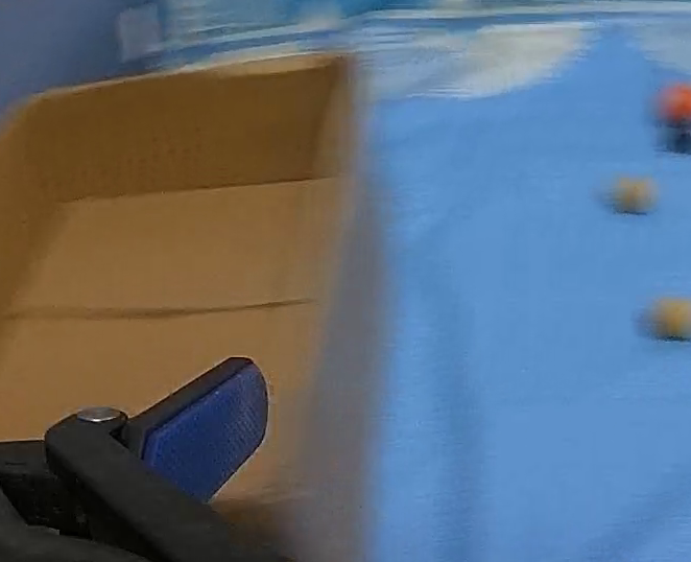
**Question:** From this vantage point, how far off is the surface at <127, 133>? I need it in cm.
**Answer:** 58.2 centimeters.

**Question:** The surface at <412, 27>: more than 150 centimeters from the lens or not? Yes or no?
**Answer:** No

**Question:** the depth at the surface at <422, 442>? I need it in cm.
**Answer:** It's about 46.4 centimeters away.

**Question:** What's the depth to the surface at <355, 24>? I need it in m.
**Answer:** Around 0.783 meters.

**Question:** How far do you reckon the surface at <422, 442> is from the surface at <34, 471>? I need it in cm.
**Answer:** My estimate is 39.1 centimeters.

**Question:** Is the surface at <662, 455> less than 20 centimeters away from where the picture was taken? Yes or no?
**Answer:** No

